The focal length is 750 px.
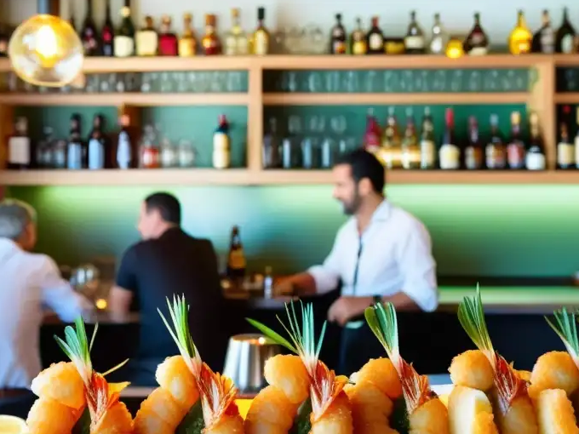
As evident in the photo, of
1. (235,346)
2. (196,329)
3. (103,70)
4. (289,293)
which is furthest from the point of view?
(103,70)

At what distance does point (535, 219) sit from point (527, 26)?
112 cm

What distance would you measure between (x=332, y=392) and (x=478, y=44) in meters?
3.64

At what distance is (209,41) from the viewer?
4244 millimetres

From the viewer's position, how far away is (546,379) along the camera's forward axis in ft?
3.85

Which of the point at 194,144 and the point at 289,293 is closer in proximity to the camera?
the point at 289,293

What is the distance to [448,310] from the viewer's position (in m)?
3.46

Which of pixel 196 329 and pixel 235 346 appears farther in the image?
pixel 196 329

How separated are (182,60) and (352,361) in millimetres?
1931

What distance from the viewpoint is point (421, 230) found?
324 centimetres

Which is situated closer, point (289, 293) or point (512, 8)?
point (289, 293)

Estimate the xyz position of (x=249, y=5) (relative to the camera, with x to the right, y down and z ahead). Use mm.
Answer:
(-240, -1257, 4471)

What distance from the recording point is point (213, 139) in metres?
4.46

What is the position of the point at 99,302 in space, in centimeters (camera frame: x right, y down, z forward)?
(-90, 40, 356)

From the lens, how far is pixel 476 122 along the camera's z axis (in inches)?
169

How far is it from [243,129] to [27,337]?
6.66ft

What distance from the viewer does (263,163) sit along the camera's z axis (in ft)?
13.5

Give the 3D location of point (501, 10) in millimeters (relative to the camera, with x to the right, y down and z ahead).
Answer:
(1239, -1204, 4406)

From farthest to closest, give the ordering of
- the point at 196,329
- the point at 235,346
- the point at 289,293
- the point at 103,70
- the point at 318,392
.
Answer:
the point at 103,70 > the point at 289,293 > the point at 196,329 > the point at 235,346 > the point at 318,392

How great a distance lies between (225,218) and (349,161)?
1.35 meters

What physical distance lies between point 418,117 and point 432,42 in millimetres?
425

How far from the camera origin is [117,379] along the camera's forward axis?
3.29 metres

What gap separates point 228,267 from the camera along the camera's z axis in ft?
14.5
